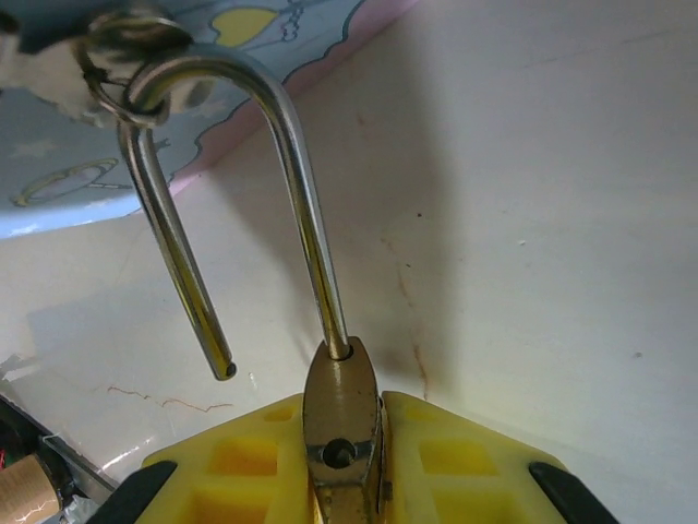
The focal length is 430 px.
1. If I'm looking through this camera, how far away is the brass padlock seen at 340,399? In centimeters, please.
7.5 cm
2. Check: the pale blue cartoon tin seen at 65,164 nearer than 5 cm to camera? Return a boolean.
False
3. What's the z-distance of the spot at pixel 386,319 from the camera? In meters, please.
0.094 m
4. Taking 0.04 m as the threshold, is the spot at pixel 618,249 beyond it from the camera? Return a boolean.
True
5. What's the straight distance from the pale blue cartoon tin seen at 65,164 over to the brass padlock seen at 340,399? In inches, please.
2.5 in
